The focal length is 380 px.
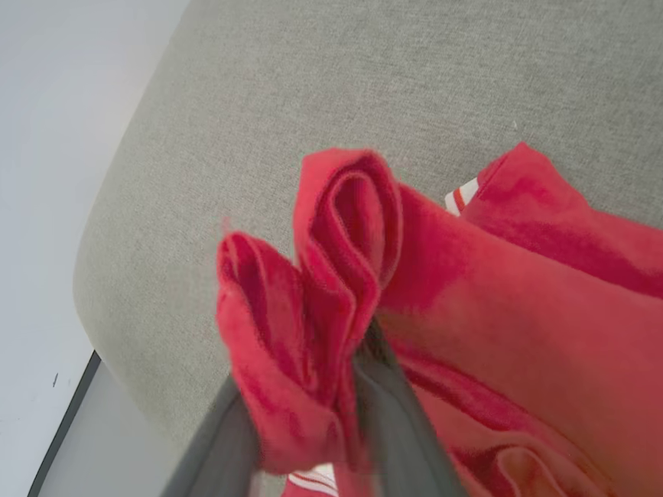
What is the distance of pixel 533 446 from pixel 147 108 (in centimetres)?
47.2

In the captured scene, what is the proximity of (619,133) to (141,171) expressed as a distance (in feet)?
1.313

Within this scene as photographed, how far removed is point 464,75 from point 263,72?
186 millimetres

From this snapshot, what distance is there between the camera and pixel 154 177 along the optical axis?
374 millimetres

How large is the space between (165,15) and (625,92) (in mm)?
942

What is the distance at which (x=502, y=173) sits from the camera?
0.188 metres

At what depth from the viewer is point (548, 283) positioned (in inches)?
5.98

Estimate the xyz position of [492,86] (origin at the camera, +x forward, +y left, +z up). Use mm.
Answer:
(211, -89, 90)

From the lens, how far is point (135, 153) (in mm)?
413

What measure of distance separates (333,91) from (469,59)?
0.098m

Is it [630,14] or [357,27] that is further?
[357,27]

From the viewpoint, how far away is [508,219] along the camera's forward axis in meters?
0.179

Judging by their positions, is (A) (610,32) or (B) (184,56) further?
(B) (184,56)

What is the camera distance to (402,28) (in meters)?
0.256

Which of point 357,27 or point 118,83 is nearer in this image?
point 357,27

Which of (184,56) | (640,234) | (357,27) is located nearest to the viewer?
(640,234)

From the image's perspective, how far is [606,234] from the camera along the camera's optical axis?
0.538 feet

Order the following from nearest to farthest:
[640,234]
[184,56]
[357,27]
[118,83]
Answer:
1. [640,234]
2. [357,27]
3. [184,56]
4. [118,83]

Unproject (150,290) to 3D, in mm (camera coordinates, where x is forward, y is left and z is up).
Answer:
(329, 162, -38)

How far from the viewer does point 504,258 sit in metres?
0.159

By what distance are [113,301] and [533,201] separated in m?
0.365

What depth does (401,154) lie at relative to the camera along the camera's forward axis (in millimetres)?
231

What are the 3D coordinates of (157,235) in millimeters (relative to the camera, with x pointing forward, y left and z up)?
(343, 162, 11)
